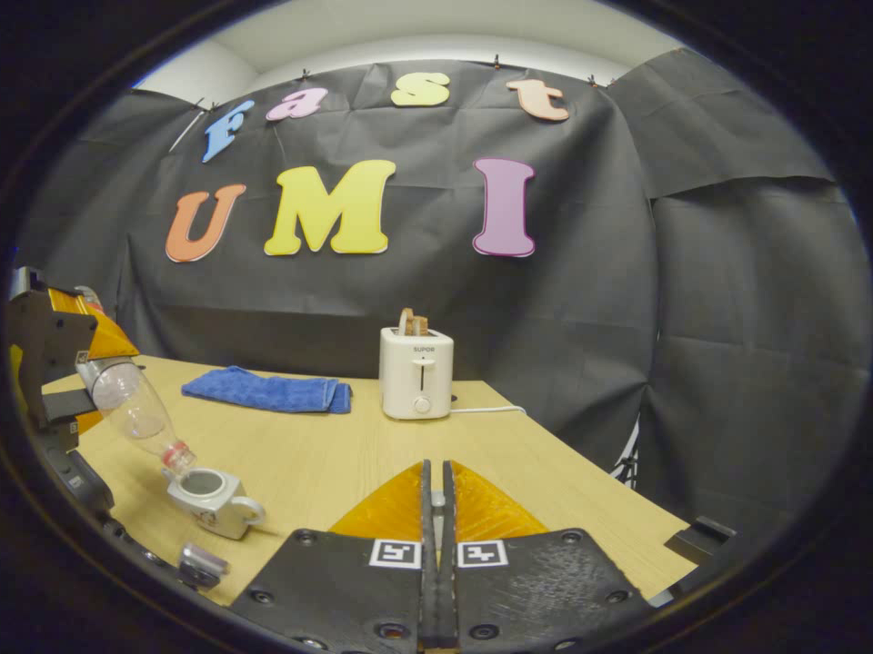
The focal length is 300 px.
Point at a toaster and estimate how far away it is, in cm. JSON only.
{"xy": [416, 372], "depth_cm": 49.0}
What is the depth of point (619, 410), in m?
0.652
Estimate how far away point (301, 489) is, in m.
0.268
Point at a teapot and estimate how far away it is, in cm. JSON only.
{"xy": [212, 498], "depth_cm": 14.7}
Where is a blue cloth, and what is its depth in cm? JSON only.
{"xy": [266, 391], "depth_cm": 52.0}
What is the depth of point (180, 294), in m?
0.623
